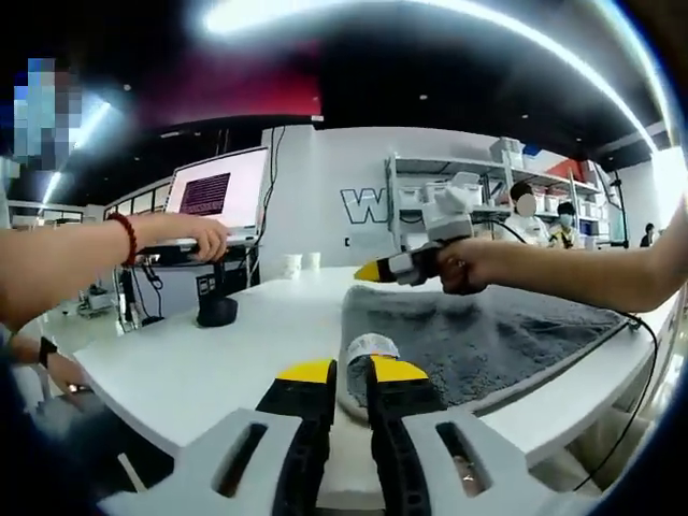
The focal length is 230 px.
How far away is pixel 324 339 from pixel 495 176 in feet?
11.377

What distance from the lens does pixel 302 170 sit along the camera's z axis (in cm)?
267.6

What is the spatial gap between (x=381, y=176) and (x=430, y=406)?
303.5 centimetres

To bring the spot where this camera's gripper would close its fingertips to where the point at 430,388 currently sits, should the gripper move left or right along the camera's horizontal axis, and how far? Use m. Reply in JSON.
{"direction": "right", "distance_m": 0.035}

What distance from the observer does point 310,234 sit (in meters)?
2.709

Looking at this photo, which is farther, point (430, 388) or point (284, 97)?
point (284, 97)

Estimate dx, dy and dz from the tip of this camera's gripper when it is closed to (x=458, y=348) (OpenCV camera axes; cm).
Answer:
(10.0, 3.0, 5.1)

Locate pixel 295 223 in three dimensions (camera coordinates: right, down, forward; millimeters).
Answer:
(-648, -421, 2690)

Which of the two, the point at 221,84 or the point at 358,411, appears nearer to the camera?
the point at 358,411

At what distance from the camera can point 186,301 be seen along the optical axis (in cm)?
169.1

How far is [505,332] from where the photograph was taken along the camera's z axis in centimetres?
18.9

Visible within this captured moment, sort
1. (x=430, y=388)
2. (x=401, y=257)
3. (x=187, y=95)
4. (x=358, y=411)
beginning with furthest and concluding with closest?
(x=187, y=95) → (x=401, y=257) → (x=358, y=411) → (x=430, y=388)

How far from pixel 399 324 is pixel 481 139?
3782 millimetres

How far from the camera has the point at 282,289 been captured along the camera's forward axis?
0.567 m

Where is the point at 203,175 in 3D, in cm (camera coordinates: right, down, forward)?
(-40.0, -22.7, 51.1)

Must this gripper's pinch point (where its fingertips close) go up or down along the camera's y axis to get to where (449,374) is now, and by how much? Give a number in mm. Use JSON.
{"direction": "down", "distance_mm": 33}

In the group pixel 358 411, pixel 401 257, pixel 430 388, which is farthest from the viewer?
pixel 401 257

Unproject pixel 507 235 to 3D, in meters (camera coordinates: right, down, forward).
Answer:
(1.258, -0.175, 1.493)

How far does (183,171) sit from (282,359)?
657mm

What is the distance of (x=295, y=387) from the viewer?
0.080m

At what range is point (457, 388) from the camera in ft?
0.388

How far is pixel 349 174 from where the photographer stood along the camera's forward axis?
9.401ft

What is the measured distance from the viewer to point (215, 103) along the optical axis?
0.410 metres

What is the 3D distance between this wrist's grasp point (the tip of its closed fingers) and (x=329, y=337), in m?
0.131

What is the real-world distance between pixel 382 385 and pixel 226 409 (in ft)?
0.348

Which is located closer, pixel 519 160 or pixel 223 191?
pixel 223 191

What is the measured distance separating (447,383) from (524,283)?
6.43 inches
